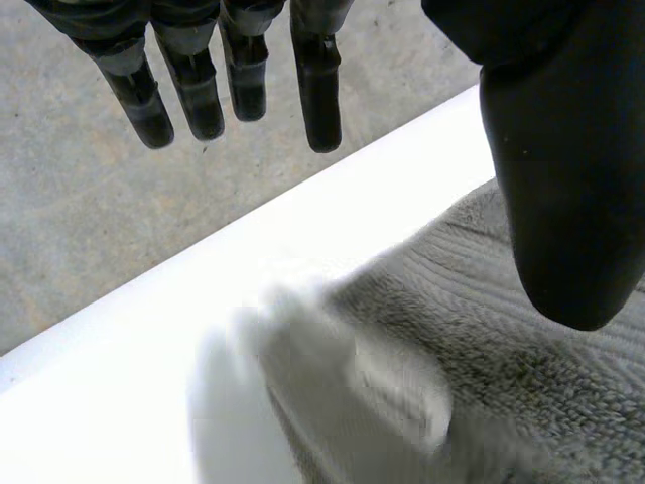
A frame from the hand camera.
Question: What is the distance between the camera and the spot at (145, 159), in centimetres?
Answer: 48.2 cm

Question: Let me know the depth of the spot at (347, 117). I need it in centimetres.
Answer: 58.0 cm

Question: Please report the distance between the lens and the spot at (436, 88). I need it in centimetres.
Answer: 63.3 cm

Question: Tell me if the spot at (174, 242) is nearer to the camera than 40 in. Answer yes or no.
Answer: Yes

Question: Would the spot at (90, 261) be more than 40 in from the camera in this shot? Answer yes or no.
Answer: No

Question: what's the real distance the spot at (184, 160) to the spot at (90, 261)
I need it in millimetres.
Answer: 168 mm

